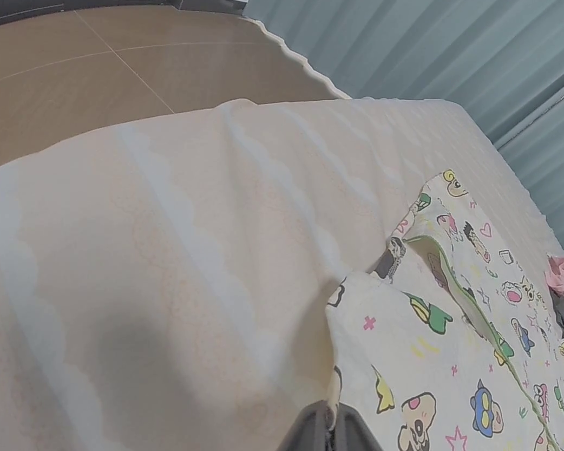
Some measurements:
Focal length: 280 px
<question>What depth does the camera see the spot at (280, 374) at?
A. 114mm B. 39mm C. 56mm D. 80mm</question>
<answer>A.</answer>
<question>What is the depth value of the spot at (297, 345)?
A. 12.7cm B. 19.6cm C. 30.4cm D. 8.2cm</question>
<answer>A.</answer>
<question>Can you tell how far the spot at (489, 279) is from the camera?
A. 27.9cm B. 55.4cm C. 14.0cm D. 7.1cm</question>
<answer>A.</answer>
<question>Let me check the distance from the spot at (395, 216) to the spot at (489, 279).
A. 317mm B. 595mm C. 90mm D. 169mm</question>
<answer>D.</answer>
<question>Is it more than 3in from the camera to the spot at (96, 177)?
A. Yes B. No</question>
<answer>A.</answer>
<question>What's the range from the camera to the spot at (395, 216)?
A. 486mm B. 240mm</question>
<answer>B.</answer>
